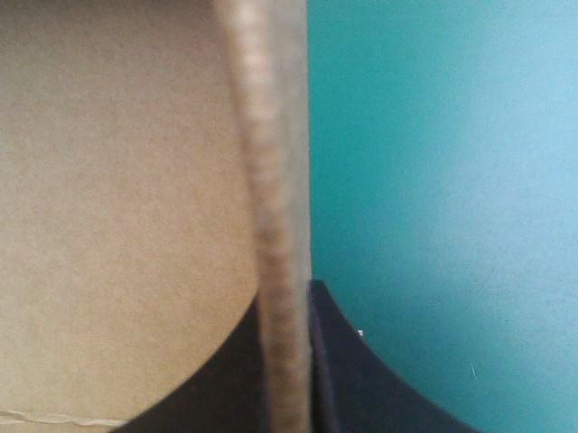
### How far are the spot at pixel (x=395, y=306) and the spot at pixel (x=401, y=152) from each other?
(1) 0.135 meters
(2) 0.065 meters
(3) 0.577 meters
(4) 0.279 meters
1

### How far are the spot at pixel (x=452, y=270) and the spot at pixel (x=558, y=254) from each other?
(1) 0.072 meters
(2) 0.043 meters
1

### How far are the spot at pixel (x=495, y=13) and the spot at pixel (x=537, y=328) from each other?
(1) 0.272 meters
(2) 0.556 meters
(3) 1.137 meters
1

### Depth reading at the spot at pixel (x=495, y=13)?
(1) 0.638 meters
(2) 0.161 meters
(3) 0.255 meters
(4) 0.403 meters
4

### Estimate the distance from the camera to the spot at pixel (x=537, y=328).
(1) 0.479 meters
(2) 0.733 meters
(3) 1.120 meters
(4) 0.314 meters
4

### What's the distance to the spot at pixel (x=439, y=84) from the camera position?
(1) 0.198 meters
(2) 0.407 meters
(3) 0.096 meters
2

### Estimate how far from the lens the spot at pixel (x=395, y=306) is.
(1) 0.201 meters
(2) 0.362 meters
2

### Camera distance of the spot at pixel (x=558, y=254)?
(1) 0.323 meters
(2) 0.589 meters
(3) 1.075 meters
1

